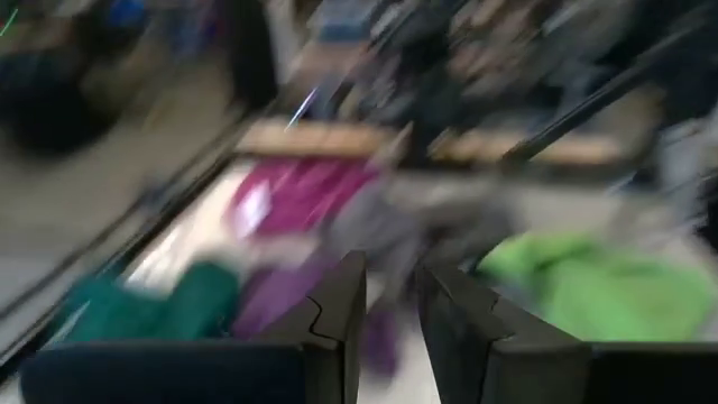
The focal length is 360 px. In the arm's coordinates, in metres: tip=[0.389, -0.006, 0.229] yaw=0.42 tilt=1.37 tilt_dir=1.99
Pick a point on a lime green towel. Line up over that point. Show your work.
Lime green towel: pixel (614, 295)
Where the gripper would land: below the picture
Gap right in the picture ≈ 0.237 m
Gap up in the picture ≈ 0.179 m
Picture right, in the arm's axes = (cos(yaw), sin(yaw)) = (cos(0.42), sin(0.42)) = (0.913, 0.408)
Picture up, in the arm's axes = (-sin(yaw), cos(yaw)) = (-0.408, 0.913)
Move = gap right · picture right + gap up · picture up = 0.237 · (0.913, 0.408) + 0.179 · (-0.408, 0.913) = (0.143, 0.260) m
Goal = tip + move = (0.389, -0.006) + (0.143, 0.260) = (0.532, 0.254) m
Distance to move = √(0.143² + 0.260²) = 0.297 m
Lined up before moving (within 0.02 m)? 0.297 ≥ 0.02, so no
